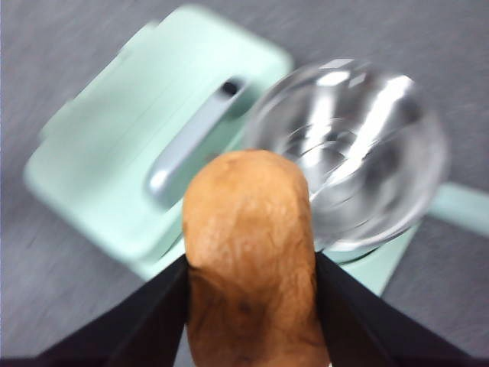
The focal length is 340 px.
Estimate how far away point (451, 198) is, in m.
0.273
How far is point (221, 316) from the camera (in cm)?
10.6
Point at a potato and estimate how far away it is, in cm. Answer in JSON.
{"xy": [251, 253], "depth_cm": 10.7}
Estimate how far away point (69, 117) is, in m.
0.353
